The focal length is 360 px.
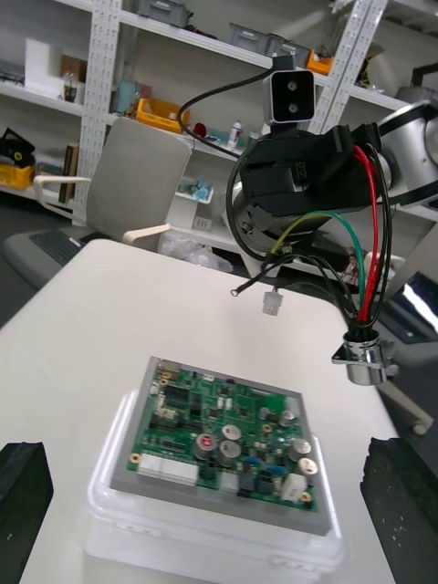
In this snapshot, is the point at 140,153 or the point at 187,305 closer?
the point at 187,305

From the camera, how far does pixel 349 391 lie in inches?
28.62

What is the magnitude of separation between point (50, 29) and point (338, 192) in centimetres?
296.7

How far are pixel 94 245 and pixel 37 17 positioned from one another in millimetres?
2385

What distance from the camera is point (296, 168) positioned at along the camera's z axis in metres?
0.29

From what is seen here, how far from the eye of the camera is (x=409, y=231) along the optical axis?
2894mm

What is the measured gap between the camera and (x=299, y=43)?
2556 mm

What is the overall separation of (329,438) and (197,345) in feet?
0.96

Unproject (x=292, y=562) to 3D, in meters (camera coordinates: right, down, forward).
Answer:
(0.071, 0.253, 0.328)

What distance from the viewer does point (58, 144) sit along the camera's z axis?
8.761ft

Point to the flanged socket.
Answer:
(364, 360)

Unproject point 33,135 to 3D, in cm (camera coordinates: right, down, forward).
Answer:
(-136.3, -116.0, 264.7)

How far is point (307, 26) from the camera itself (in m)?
2.51

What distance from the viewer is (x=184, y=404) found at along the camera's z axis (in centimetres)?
38.4

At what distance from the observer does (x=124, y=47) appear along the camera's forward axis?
243.6 centimetres

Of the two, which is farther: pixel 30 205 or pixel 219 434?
pixel 30 205

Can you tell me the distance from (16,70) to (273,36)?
1.79m

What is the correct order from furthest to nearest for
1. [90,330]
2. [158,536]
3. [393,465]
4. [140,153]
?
[140,153] → [90,330] → [158,536] → [393,465]
